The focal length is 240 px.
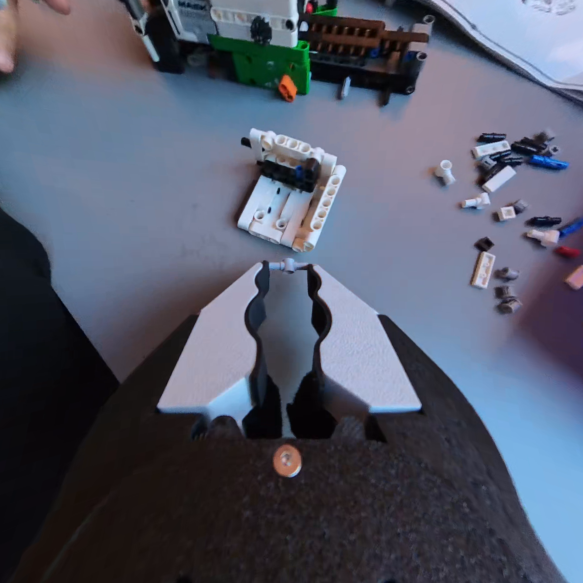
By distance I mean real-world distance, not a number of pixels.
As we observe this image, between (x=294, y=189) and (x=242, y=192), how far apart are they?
39 mm

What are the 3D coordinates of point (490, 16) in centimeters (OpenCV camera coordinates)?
(15.8, -21.7, 19.3)

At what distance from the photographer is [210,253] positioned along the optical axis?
6.75 inches

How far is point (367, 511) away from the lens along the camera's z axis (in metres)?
0.04

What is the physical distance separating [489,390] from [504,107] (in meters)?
0.21

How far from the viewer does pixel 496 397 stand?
0.484 ft

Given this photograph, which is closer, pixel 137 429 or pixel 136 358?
pixel 137 429

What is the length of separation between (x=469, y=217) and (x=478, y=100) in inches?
3.90

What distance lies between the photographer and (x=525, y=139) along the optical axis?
17.5 cm

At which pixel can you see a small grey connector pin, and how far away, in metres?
(288, 266), 0.149 metres

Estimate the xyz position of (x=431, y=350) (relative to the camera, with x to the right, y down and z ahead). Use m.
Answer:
(0.088, 0.037, 0.154)

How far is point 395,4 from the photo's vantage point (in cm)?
20.8

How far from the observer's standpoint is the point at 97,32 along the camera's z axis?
0.21 meters

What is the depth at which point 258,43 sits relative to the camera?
153mm

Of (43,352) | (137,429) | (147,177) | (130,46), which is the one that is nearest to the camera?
(137,429)

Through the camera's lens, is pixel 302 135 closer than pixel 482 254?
No

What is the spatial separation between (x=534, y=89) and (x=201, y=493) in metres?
0.32

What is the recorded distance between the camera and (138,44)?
0.21 m
